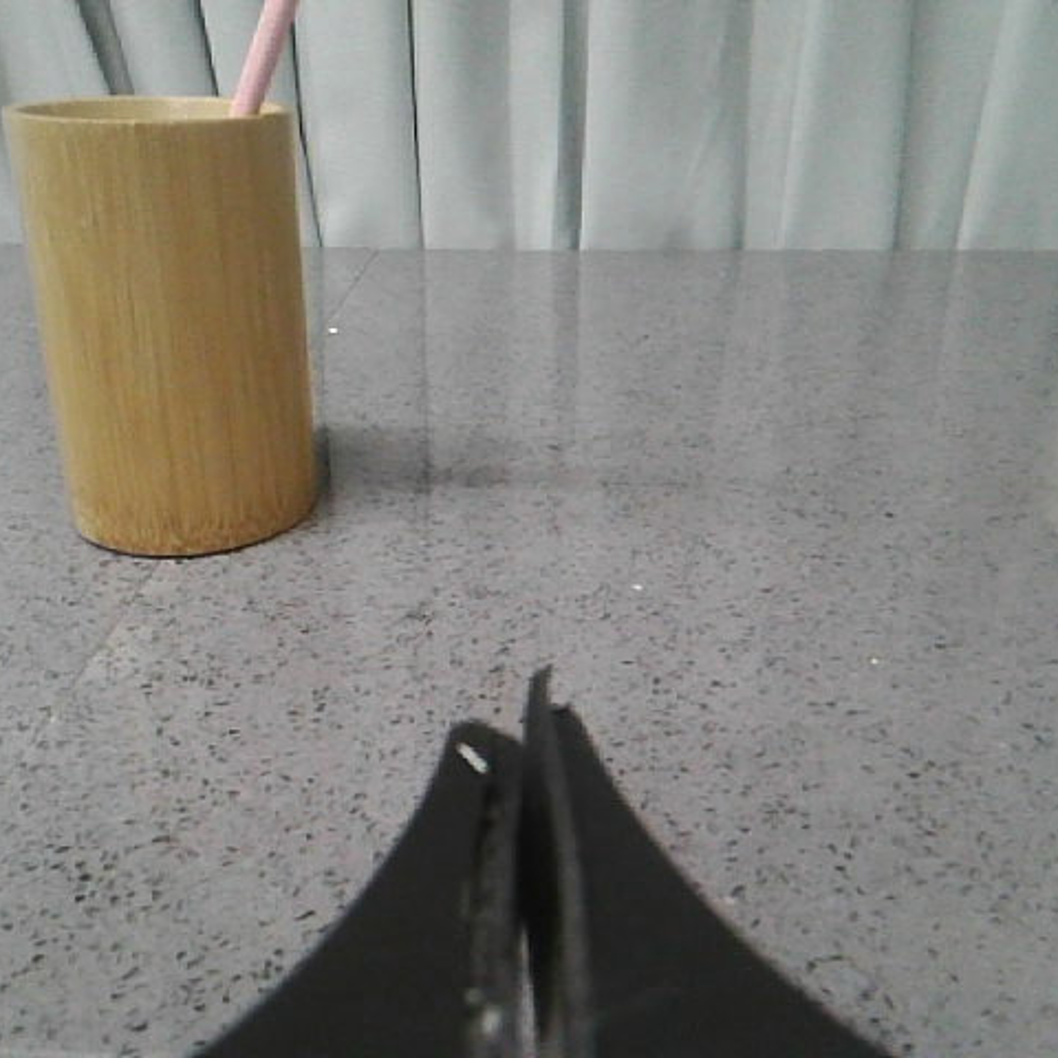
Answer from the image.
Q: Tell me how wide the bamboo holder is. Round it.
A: around 3 in
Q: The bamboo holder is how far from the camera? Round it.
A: around 12 in
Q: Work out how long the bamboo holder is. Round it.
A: around 6 in
